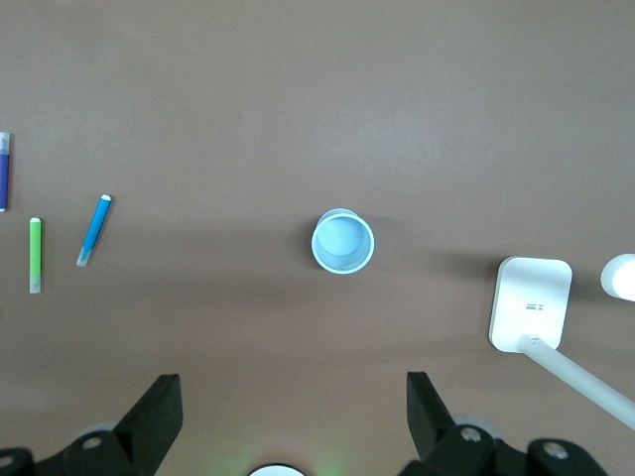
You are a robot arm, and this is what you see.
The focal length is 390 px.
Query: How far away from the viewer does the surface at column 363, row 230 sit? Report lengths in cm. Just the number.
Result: 61.6
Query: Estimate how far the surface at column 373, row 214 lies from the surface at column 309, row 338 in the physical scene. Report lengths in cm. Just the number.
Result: 24.6
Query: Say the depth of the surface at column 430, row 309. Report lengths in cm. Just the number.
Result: 67.2
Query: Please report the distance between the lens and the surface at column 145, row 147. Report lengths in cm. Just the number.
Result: 63.5
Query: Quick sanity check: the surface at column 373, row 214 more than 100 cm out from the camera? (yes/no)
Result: no
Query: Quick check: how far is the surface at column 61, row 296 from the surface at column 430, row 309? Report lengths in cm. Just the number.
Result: 65.4
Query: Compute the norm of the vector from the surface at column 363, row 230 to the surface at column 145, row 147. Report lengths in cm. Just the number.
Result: 38.6
